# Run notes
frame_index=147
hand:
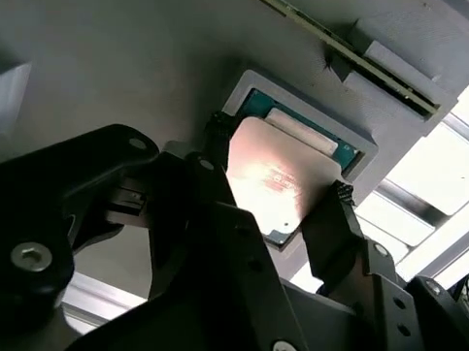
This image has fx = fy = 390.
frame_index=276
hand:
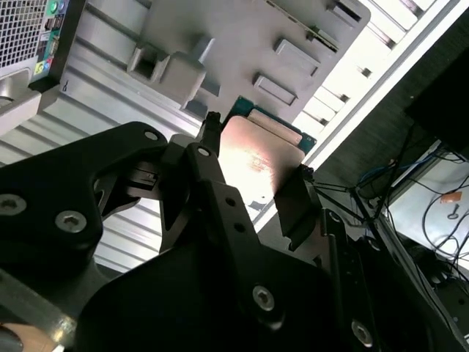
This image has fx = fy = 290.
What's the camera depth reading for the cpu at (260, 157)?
14.2 cm
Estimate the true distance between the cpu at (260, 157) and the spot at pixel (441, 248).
181.5 cm
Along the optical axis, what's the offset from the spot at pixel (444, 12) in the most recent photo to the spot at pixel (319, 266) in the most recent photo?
-23.4 cm
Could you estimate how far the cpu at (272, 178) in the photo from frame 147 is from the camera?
14.3 cm
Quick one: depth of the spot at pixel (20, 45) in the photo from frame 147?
14.0 cm
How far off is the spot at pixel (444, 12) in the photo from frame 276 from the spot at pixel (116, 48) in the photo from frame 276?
38.2 cm
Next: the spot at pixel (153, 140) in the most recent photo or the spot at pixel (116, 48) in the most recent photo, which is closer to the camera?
The spot at pixel (153, 140) in the most recent photo
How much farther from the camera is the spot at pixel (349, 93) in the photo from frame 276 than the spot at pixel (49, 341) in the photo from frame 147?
31.6 cm
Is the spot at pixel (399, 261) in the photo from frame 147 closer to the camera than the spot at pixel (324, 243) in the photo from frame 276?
No
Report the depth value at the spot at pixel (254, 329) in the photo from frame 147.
6.3 cm
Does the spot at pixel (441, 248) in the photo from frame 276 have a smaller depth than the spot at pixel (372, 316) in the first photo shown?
No
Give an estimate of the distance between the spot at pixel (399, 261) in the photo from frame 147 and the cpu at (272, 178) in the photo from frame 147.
9.7 cm
